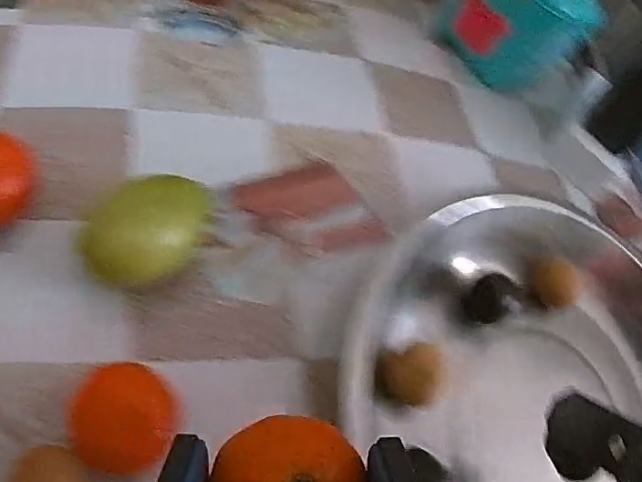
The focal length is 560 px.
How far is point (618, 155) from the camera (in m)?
0.31
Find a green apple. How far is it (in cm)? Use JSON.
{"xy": [141, 235], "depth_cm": 19.1}
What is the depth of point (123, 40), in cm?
26.9
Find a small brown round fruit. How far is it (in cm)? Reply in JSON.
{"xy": [552, 276], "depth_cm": 26.2}
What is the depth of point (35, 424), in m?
0.18
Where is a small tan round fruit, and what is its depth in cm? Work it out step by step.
Location: (409, 375)
Endpoints: (406, 348), (419, 407)
Apparent size = sqrt((419 - 406)**2 + (407 - 348)**2) = 60 px
Physical size ~ 2.4 cm
Depth = focal length * physical size / apparent size = 560 * 2.4 / 60 = 22.4 cm
